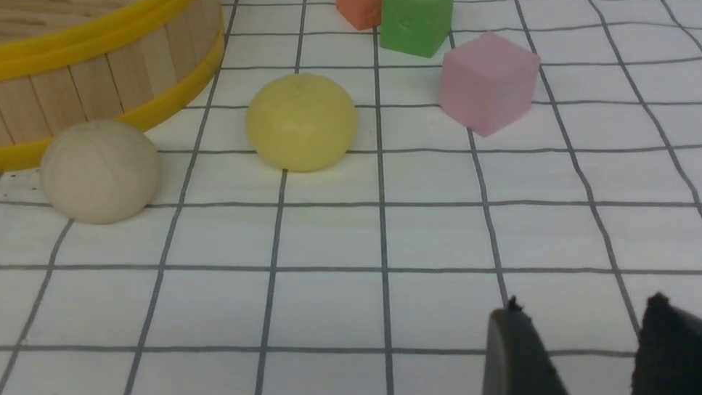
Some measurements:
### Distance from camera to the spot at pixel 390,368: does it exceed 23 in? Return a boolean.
false

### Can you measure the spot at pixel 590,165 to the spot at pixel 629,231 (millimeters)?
about 45 mm

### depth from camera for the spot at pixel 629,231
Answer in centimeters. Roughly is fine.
about 30 cm

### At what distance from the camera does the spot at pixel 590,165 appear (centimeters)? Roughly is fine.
about 33 cm

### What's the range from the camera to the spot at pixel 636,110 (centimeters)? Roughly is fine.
about 36 cm

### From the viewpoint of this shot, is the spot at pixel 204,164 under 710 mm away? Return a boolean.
true

